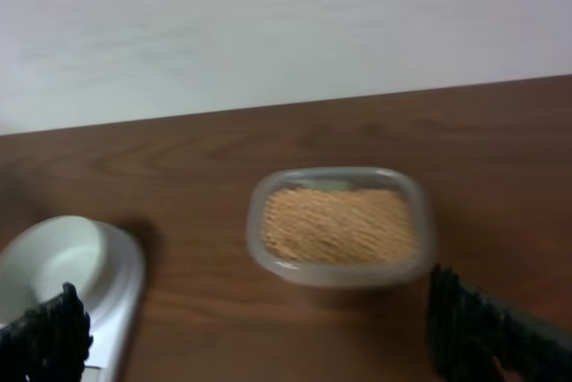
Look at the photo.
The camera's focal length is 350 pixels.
The bowl near (333,178): how wide (inches)? Digits only.
6.5
